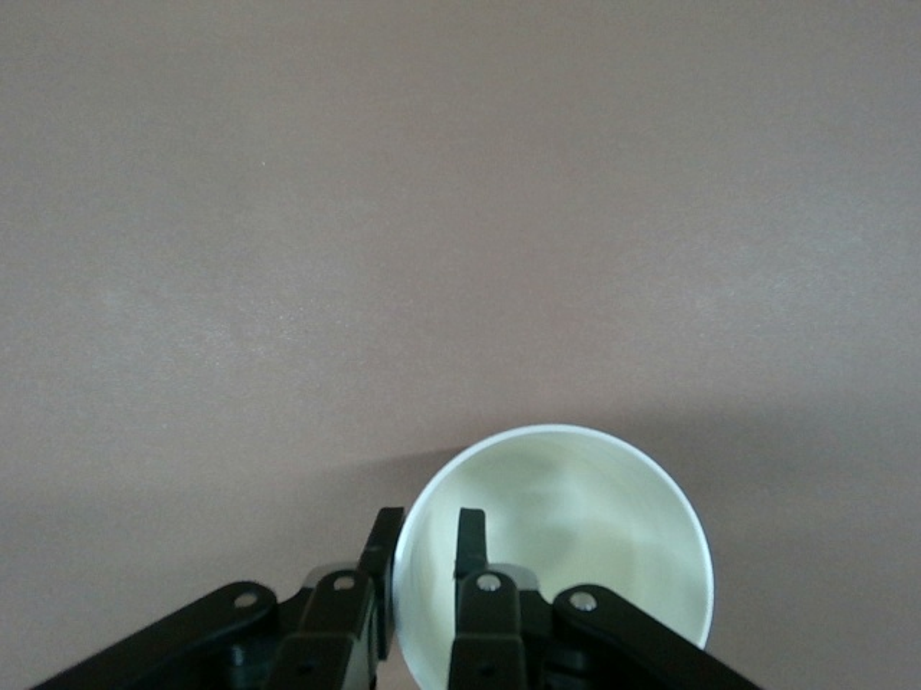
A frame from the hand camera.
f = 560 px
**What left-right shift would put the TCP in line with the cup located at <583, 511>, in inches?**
Roughly 2.0 in to the right for the cup located at <583, 511>.

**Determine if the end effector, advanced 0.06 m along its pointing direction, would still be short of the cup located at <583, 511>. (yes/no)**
no

